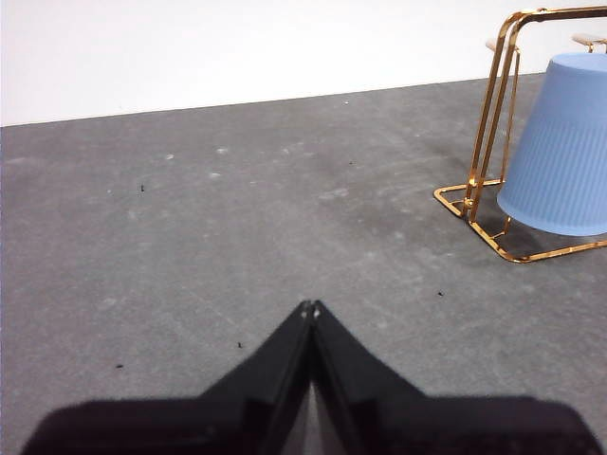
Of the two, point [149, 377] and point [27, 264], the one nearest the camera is point [149, 377].
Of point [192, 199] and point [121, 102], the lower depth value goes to point [192, 199].
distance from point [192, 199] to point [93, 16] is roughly 14.0 inches
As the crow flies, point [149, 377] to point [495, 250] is 10.7 inches.
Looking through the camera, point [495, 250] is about 13.8 inches away.
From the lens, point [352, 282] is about 12.6 inches away.
